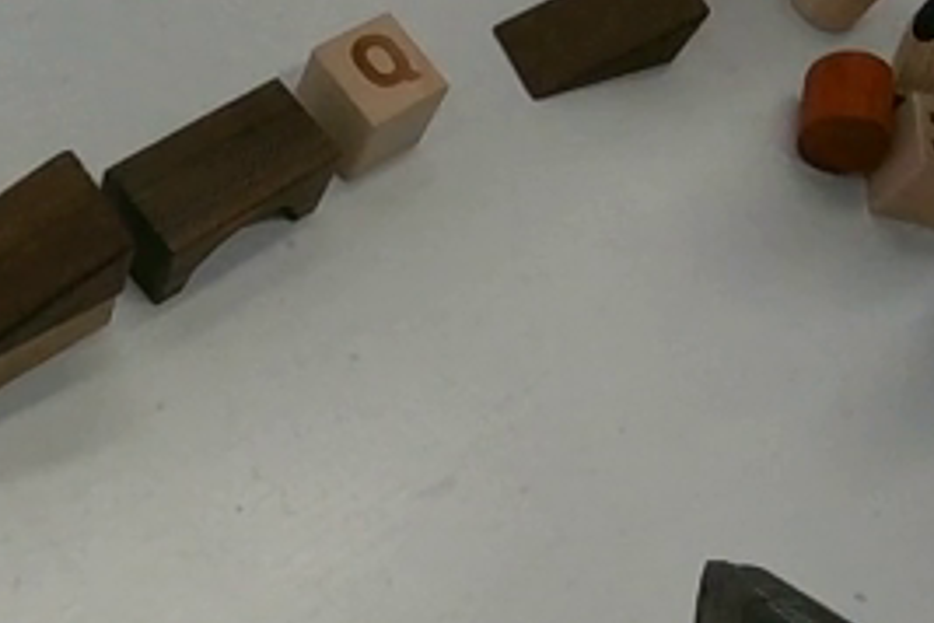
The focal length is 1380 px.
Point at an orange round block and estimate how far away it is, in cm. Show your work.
Pixel: (848, 124)
Edges: (846, 54), (846, 173)
Span in pixels = 173 - 54 = 119 px
True span ≈ 3.9 cm
Distance from the camera = focal length * true span / span in pixels = 1380 * 3.9 / 119 = 45.2 cm
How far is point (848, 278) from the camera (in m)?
0.451
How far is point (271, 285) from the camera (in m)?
0.389
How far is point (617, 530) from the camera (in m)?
0.391
